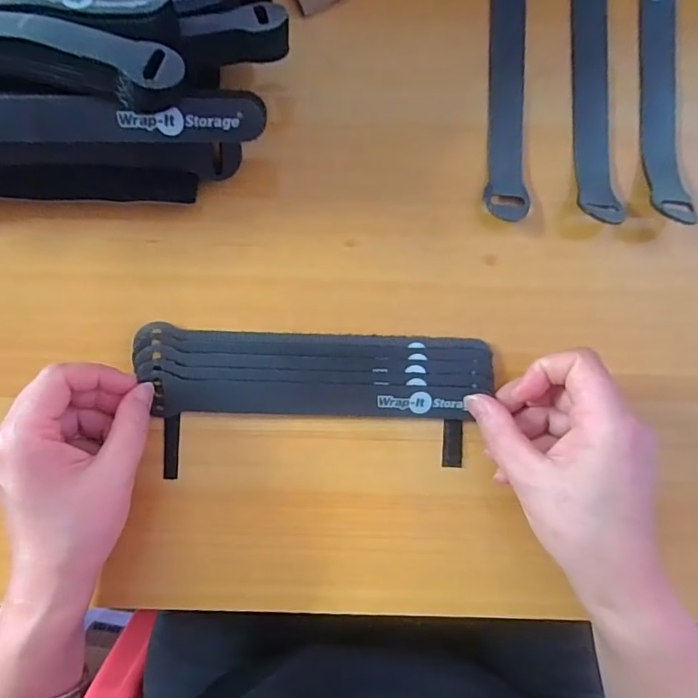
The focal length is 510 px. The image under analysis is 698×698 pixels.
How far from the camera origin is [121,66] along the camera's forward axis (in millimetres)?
223

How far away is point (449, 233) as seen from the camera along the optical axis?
12.08 inches

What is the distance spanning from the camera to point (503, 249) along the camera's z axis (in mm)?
309

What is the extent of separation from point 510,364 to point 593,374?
0.178 feet

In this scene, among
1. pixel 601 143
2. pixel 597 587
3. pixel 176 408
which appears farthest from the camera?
pixel 601 143

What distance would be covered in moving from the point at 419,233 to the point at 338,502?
16.4cm

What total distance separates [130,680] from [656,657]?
1.143ft

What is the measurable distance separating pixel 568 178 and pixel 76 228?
0.944 ft

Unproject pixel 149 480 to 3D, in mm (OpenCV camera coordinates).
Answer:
(-117, 77, 281)

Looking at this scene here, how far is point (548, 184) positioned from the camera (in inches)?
12.40

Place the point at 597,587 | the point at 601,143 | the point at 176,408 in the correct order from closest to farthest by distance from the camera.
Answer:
the point at 597,587
the point at 176,408
the point at 601,143

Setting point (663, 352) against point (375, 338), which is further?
point (663, 352)

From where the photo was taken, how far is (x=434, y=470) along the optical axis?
0.296m

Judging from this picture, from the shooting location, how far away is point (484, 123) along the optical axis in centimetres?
31.5

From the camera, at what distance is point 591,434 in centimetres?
24.8

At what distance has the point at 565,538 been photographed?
249 millimetres

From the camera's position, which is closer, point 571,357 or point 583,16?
point 571,357

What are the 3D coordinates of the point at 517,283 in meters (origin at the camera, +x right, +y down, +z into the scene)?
(0.095, -0.037, 0.310)

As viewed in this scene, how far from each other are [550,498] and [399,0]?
296mm

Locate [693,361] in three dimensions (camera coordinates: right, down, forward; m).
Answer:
(0.208, 0.010, 0.333)

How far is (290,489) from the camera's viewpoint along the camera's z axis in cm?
29.4

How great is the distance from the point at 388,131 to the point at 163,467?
0.772ft
